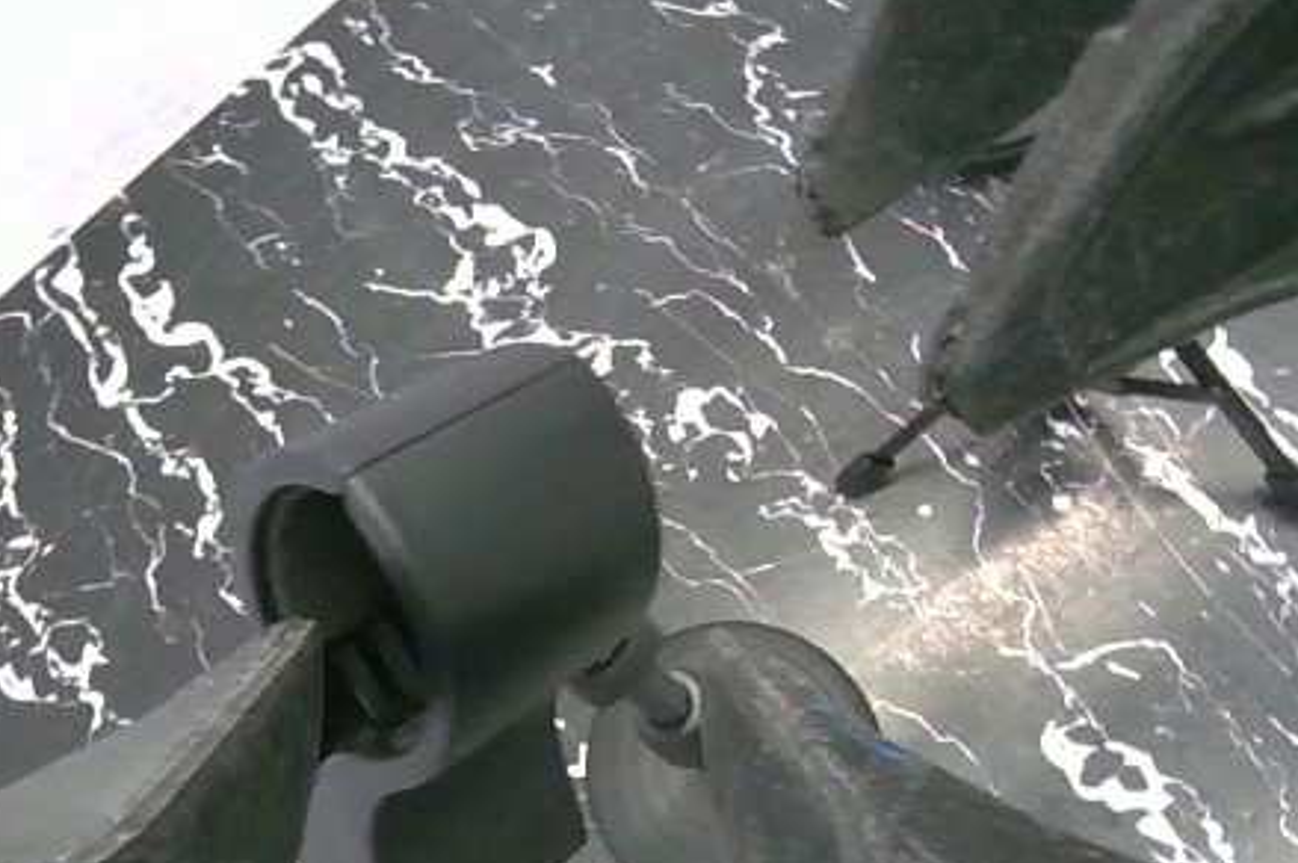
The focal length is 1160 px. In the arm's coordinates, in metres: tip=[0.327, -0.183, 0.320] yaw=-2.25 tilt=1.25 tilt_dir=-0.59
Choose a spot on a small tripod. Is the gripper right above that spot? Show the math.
Small tripod: at (1296, 492)
Going straight down, the gripper lands at: (507, 656)
Gap right in the picture ≈ 0.203 m
Gap up in the picture ≈ 0.116 m
Picture right, in the arm's axes = (cos(yaw), sin(yaw)) = (cos(-2.25), sin(-2.25)) = (-0.628, -0.778)
Picture up, in the arm's axes = (-sin(yaw), cos(yaw)) = (0.778, -0.628)
Move = gap right × picture right + gap up × picture up = 0.203 × (-0.628, -0.778) + 0.116 × (0.778, -0.628) = (-0.037, -0.231) m
Goal = tip + move = (0.327, -0.183) + (-0.037, -0.231) = (0.290, -0.414) m
Distance to move = √((-0.037)² + (-0.231)²) = 0.234 m
Lined up (within 0.02 m)? 0.234 ≥ 0.02, so no
